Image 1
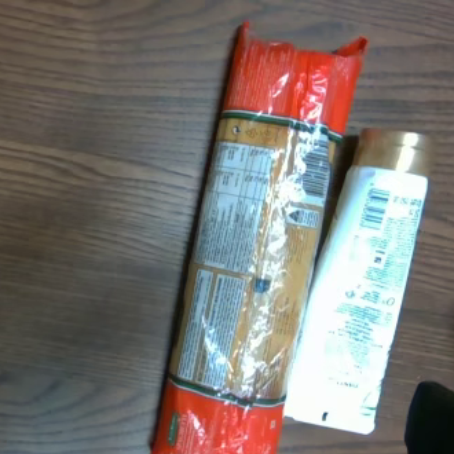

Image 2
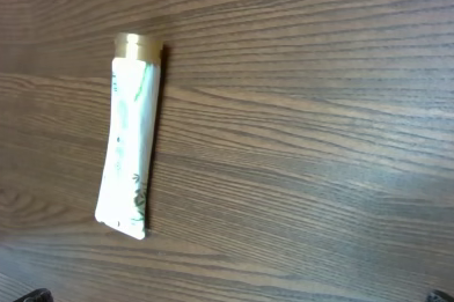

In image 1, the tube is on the right.
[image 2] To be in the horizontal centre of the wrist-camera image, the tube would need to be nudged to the right.
